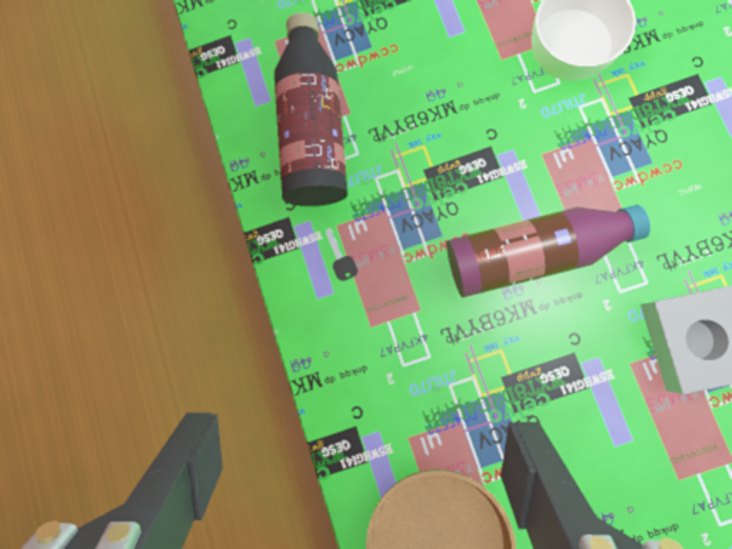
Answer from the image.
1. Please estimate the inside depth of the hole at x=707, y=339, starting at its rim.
1.9 centimeters.
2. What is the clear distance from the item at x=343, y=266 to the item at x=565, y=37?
24.9 centimeters.
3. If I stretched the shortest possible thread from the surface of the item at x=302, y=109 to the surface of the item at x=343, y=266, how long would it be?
2.3 centimeters.
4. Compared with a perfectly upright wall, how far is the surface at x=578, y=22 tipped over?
90°.
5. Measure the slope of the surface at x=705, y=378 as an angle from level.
0°.
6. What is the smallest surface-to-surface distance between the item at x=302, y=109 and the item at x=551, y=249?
9.6 centimeters.
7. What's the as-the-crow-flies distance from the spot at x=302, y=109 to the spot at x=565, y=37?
26.5 centimeters.
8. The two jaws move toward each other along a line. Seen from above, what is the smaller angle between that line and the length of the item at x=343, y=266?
65°.
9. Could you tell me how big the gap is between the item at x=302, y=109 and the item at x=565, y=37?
18.2 centimeters.
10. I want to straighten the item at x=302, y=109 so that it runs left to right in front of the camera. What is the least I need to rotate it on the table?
85°.
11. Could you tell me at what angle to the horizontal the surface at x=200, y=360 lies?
90°.
